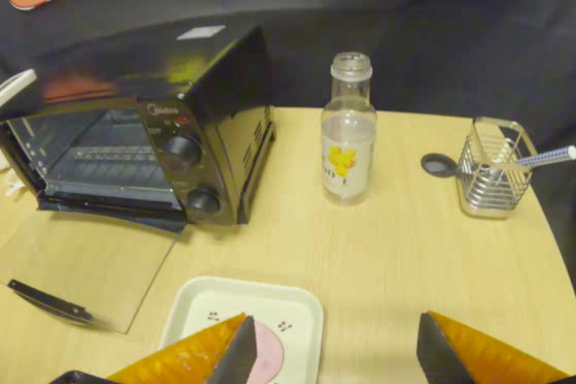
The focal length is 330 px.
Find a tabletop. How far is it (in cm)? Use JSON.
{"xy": [391, 268], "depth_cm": 34.3}
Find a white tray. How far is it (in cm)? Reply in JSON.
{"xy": [288, 310], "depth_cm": 30.5}
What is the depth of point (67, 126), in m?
0.409
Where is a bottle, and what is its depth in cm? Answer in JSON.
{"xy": [346, 139], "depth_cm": 34.1}
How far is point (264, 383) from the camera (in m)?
0.246
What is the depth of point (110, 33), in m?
0.474
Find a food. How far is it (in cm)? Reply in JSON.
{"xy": [265, 360], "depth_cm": 26.4}
